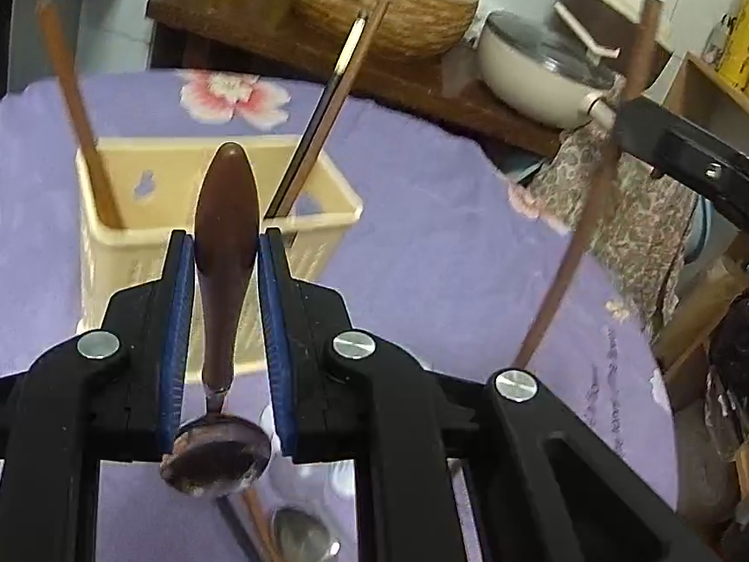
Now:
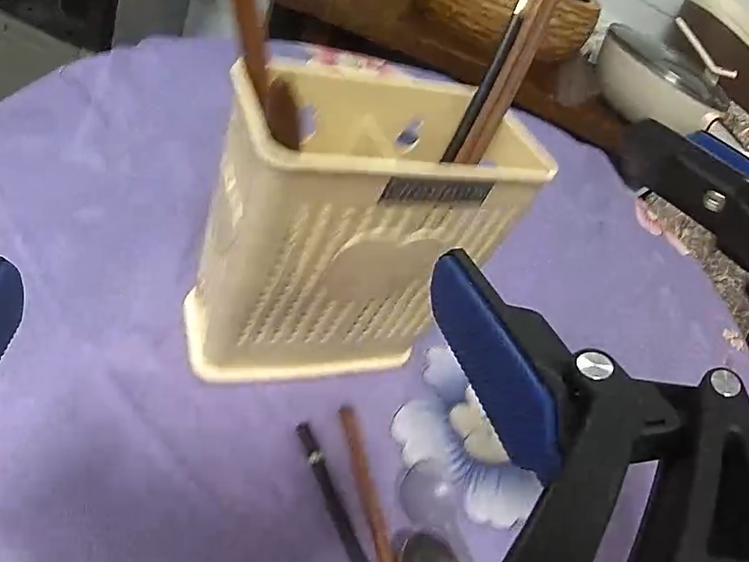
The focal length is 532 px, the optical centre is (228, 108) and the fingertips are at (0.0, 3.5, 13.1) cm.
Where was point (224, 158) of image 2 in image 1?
[81, 221]
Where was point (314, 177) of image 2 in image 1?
[138, 250]
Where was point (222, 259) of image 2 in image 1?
[90, 302]
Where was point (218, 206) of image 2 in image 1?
[83, 259]
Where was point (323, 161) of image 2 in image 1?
[144, 236]
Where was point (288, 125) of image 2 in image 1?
[113, 210]
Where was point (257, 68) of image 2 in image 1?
[91, 156]
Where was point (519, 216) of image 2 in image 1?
[332, 249]
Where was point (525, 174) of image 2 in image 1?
[332, 219]
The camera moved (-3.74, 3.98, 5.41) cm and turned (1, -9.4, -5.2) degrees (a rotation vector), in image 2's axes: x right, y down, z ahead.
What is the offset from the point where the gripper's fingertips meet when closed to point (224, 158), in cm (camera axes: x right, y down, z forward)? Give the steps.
Same point in image 1: (81, 221)
Lens distortion: too large to triangulate
Depth by eye ≈ 23.5 cm
Right of the camera = (x - centre x) · depth / focal length = (224 - 228) · 23.5 / 532 = -0.2 cm
Down from the camera = (y - centre y) · depth / focal length = (158 - 108) · 23.5 / 532 = 2.2 cm
Offset = (right, down, depth) - fingertips = (-0.2, 2.2, 23.5) - (0.0, 3.5, 13.1) = (-0.2, -1.3, 10.4) cm
Between the fingers? no
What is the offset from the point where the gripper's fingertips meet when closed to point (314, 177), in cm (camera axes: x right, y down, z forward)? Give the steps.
Same point in image 1: (138, 250)
Lens distortion: small
Corrected for the turn = (138, 250) rotated by (-1, 9.4, 5.2) degrees = (213, 253)
Shift in x = 213 - 314 = -101 px
Pixels from centre = 213 - 228 = -15 px
Depth = (focal length · move right - pixels from centre · move ahead) / shift = (532 · (-3.74) - (-15) · 5.41) / (-101) = (-1989.68 - (-81.15)) / (-101) = -1908.53 / (-101) = 18.9 cm
Right of the camera = (x - centre x) · depth / focal length = (314 - 228) · 18.9 / 532 = 3.1 cm
Down from the camera = (y - centre y) · depth / focal length = (177 - 108) · 18.9 / 532 = 2.5 cm
Offset = (right, down, depth) - fingertips = (3.1, 2.5, 18.9) - (0.0, 3.5, 13.1) = (3.1, -1.0, 5.8) cm
Between the fingers? no
